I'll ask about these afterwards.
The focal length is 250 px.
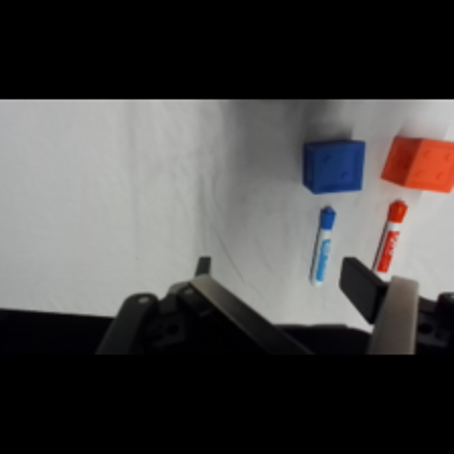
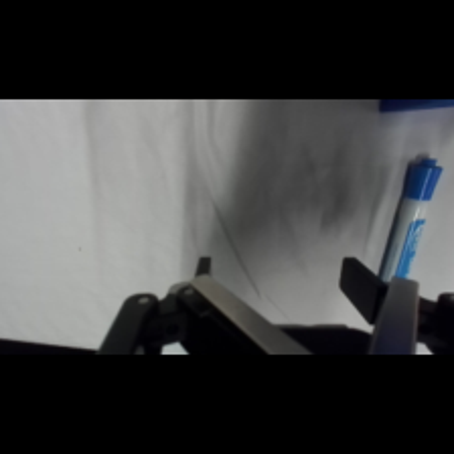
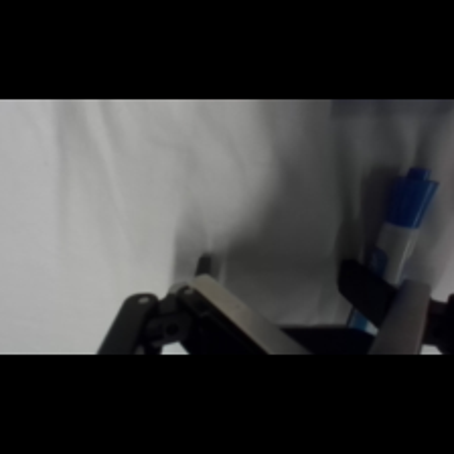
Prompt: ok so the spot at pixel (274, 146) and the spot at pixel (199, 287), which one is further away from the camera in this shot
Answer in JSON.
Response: {"estimate": "spot at pixel (274, 146)"}

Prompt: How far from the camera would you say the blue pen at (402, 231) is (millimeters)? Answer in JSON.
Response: {"estimate_mm": 120}

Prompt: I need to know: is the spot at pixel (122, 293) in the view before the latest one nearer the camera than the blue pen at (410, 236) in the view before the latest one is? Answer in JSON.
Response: {"estimate": false}

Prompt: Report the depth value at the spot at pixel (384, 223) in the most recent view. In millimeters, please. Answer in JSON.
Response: {"estimate_mm": 128}

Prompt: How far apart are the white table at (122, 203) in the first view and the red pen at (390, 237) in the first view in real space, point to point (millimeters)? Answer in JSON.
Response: {"estimate_mm": 393}

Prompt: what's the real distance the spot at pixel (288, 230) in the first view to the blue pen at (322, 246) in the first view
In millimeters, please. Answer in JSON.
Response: {"estimate_mm": 57}

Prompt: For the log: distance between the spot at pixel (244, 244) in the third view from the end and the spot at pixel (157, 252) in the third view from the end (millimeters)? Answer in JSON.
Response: {"estimate_mm": 138}

